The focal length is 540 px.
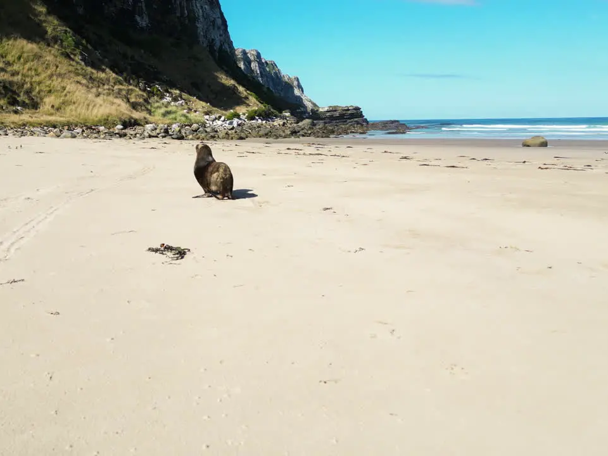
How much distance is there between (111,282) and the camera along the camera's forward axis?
405 centimetres

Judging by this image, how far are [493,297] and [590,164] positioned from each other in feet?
43.2

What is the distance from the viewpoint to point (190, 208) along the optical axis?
7416 mm

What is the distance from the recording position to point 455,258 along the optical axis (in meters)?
5.06

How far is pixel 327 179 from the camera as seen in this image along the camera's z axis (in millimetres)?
11015

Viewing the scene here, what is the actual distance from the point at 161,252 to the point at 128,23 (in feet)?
171

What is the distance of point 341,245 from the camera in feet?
18.0

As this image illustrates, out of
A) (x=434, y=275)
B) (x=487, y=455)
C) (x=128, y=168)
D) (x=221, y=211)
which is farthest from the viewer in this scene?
(x=128, y=168)

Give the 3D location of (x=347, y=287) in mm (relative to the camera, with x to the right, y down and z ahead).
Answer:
(329, 454, 4155)

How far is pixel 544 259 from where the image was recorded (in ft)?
16.8

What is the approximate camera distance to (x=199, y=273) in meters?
4.40

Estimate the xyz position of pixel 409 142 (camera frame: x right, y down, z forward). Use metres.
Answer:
(5.28, -4.29, 27.46)

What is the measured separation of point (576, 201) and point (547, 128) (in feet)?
172

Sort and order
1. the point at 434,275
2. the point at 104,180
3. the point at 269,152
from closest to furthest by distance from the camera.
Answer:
the point at 434,275
the point at 104,180
the point at 269,152

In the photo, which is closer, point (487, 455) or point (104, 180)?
point (487, 455)

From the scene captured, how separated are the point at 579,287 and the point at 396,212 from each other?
3270 mm

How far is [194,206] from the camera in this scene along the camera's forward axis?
7579 millimetres

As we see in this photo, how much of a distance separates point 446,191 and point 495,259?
462cm

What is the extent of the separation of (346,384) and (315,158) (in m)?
14.0

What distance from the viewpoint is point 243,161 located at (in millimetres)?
14616

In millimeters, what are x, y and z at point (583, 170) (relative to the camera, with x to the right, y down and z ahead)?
(6819, -1402, 13592)

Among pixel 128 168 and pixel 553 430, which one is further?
pixel 128 168
